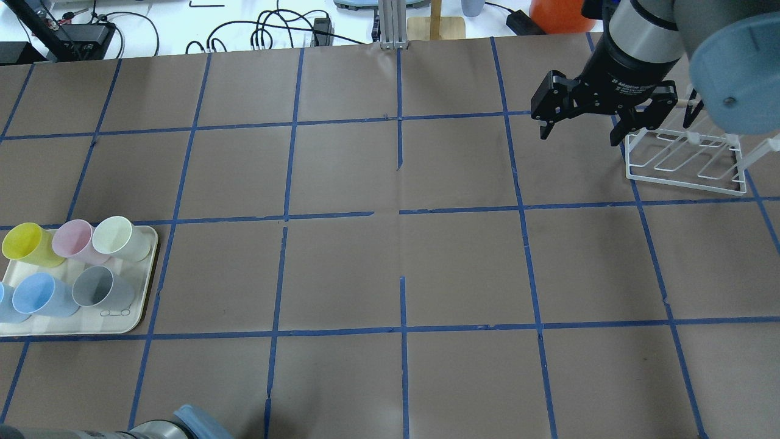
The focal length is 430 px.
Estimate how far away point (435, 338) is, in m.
0.78
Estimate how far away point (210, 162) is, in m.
0.96
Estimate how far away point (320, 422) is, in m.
0.73
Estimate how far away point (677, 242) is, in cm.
82.5
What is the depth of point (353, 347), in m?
0.77
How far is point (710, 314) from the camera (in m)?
0.77
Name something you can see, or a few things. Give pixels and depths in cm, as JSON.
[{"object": "black power adapter", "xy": [521, 24], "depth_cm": 115.4}, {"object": "wooden stand base", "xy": [437, 27], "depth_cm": 114.4}, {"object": "aluminium frame post", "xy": [392, 13], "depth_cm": 97.1}, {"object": "black cable bundle", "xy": [319, 25], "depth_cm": 121.5}, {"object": "white wire cup rack", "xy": [719, 163], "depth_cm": 88.7}]
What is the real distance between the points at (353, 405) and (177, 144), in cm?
70.5
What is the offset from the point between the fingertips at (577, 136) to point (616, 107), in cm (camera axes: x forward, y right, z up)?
-8.9, 0.4, 1.6
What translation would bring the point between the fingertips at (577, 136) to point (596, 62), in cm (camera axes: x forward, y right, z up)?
-13.3, -3.9, 4.9
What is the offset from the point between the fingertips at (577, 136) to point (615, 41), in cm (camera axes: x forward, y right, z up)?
-16.5, -3.7, 5.8
